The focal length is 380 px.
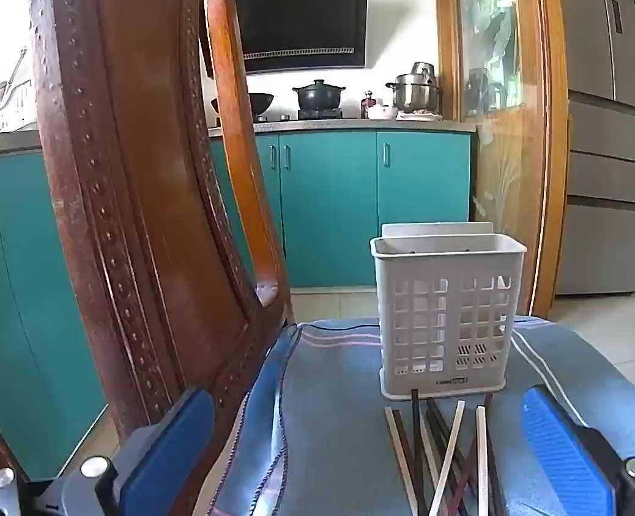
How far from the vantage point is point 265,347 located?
0.376 metres

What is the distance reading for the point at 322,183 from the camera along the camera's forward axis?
63.10 inches

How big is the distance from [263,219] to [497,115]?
4.134ft

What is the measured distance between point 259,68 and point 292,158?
0.684 meters

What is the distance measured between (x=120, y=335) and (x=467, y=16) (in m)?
1.969

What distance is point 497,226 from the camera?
1.367 meters

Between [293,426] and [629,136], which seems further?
[629,136]

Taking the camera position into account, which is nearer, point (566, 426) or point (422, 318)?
point (566, 426)

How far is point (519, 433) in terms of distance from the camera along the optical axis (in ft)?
0.945

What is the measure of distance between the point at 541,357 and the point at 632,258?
1.711m

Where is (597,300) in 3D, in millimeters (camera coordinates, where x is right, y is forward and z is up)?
(1403, 1511, -194)

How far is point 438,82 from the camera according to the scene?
1860mm

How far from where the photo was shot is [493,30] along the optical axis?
48.35 inches

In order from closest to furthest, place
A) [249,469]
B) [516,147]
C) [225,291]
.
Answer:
[249,469]
[225,291]
[516,147]

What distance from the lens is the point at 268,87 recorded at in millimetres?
1894

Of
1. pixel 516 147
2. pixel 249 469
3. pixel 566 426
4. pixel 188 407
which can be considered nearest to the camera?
pixel 566 426

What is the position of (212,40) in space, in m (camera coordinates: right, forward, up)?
(-0.130, 0.381, 0.256)

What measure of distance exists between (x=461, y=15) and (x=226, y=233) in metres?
1.889

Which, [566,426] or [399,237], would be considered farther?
[399,237]

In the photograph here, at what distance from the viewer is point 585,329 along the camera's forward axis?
1.267m

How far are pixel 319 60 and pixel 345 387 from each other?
1862 millimetres

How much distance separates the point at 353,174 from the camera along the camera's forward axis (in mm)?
1590

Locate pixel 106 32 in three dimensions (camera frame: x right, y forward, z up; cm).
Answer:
(-14.4, 18.9, 15.0)
